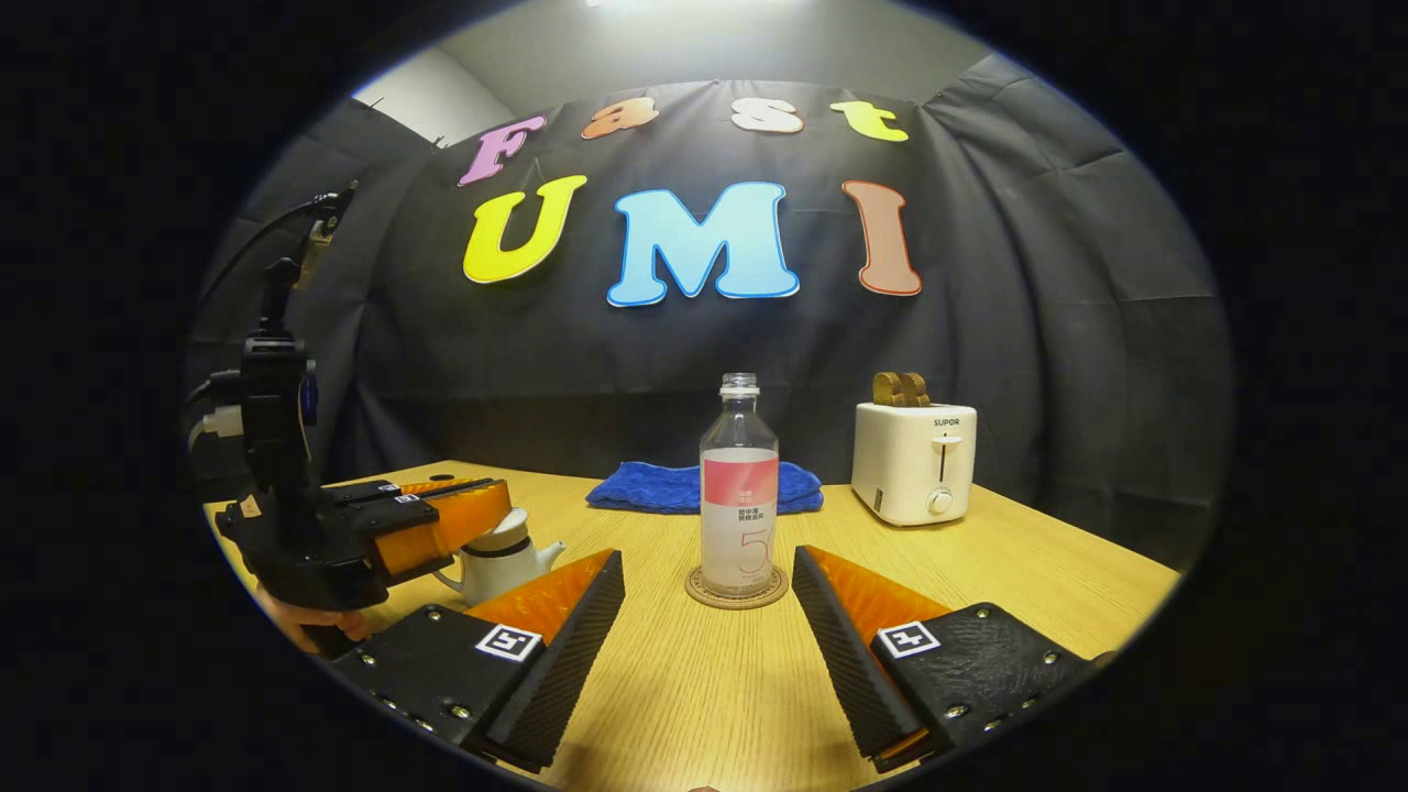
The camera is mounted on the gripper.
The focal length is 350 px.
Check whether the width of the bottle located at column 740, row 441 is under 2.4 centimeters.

no

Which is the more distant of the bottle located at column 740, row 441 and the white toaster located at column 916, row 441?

That would be the white toaster.

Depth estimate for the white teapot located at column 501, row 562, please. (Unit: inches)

Approximately 7.4 inches.

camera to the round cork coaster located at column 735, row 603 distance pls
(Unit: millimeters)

The round cork coaster located at column 735, row 603 sits about 241 millimeters away.

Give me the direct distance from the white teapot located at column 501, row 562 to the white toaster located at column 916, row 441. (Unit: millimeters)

About 426 millimeters.

